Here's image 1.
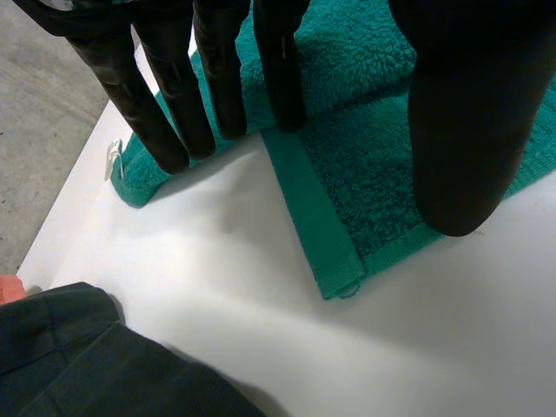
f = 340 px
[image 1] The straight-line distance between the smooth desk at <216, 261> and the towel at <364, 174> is 84 mm.
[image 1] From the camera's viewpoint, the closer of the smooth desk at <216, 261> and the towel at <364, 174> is the towel.
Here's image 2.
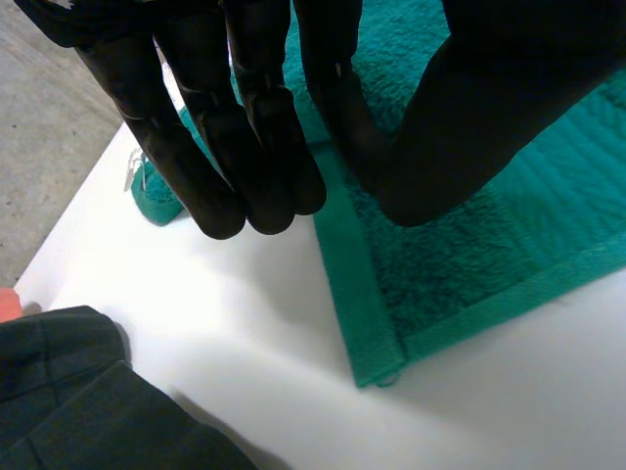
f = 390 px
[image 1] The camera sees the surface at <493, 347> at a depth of 84 mm.
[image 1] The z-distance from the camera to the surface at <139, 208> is 260 mm.
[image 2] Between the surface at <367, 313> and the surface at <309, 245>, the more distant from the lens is the surface at <309, 245>.
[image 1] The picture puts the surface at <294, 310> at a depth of 125 mm.
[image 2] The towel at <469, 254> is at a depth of 107 mm.
